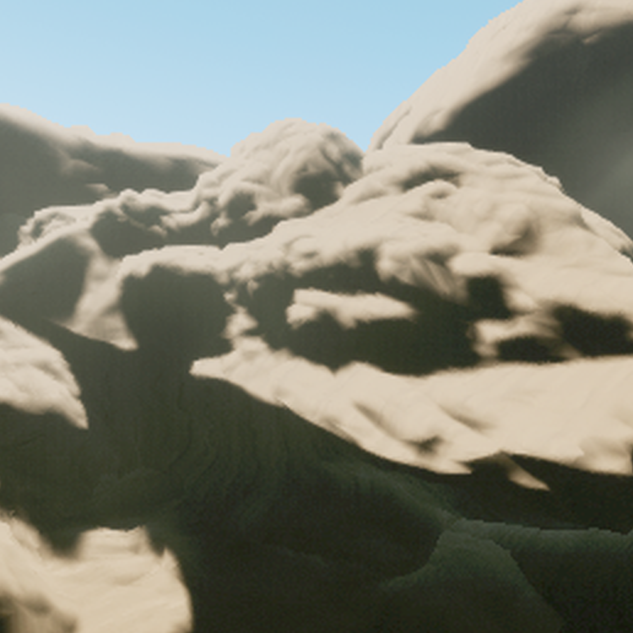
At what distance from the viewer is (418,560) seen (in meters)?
34.5

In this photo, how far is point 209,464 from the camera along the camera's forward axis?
36594 millimetres

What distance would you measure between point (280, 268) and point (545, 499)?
1680 centimetres

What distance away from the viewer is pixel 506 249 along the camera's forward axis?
35868mm

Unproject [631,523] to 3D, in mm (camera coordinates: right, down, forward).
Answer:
(9102, 6393, 25503)

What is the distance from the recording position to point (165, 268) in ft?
133

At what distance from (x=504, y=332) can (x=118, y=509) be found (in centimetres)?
1772

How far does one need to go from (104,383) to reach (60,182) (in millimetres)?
34914

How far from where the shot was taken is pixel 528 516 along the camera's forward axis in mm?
27595

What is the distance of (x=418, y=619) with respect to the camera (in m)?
37.9

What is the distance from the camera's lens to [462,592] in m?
41.1

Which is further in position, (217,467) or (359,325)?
(217,467)

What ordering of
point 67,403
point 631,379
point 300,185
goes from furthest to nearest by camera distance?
point 300,185, point 67,403, point 631,379

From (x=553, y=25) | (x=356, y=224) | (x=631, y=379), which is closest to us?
(x=631, y=379)

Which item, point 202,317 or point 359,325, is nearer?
point 359,325

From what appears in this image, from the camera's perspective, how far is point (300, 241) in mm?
38335

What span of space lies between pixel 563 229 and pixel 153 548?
21.4m

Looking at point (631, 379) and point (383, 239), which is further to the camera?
point (383, 239)

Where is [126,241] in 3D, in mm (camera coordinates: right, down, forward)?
(-11358, -4328, 45947)

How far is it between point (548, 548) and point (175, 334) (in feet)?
88.8

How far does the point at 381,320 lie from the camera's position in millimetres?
32838

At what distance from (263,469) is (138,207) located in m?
20.7

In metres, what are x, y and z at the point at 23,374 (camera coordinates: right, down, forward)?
(-13.97, 2.70, 35.44)
